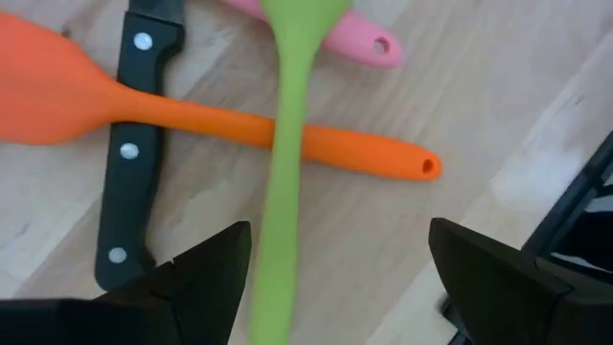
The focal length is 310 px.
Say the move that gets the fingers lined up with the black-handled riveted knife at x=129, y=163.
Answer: Jog 7.5 cm left and 2.1 cm up.
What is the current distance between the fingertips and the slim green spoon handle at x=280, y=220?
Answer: Roughly 2.2 cm.
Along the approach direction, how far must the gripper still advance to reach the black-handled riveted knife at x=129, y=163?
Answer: Roughly 1.0 cm ahead of the tips.
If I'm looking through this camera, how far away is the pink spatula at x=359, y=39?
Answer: 11.6 cm, roughly.
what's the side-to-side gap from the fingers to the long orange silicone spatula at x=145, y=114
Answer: Maybe 6.6 cm left.
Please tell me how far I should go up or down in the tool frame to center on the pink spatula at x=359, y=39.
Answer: Move the gripper 6.4 cm up.
